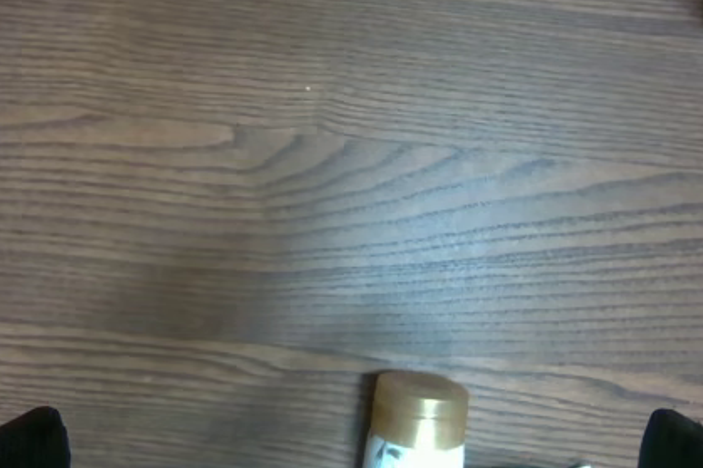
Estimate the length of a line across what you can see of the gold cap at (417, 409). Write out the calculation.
True span ≈ 4.5 cm
Edges: (374, 405), (466, 415)
Apparent span = √((466 - 374)² + (415 - 405)²) = 93 px
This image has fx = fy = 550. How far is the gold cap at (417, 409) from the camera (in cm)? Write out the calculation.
Depth = focal length · true span / apparent span = 550 · 4.5 / 93 = 26.6 cm
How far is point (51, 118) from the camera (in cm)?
30.8
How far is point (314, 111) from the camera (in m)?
0.313
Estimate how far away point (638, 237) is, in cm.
31.6
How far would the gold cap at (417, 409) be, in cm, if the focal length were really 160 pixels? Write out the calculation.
Depth = focal length · true span / apparent span = 160 · 4.5 / 93 = 7.7 cm
